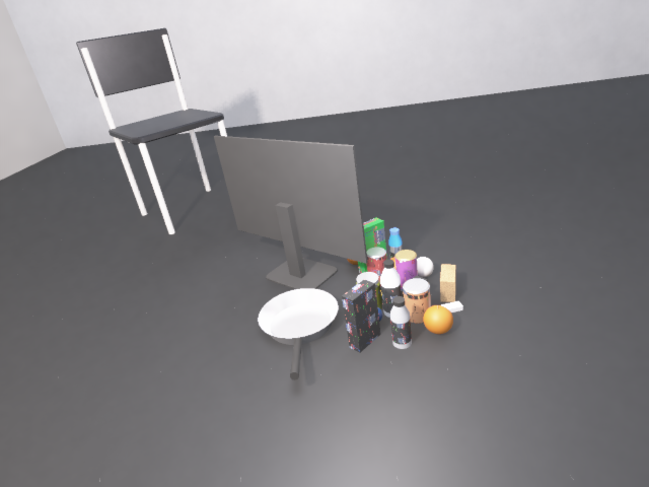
Question: how far is it the bottle @ column 389, row 286 to pixel column 273, row 278
(in metres)
Answer: about 0.49 m

Question: How far is pixel column 38, row 275 from where the picture was taken in metres?
Answer: about 1.89 m

Question: Compute the depth of the can @ column 417, row 298 in camera coordinates. (in metres)
Answer: about 1.21 m

Question: Give the depth of the monitor @ column 296, row 201 relative to the camera. (in metres)
Answer: about 1.42 m

Question: From where this photo was taken, how far away is the box @ column 447, row 283 in metres?
Answer: about 1.30 m

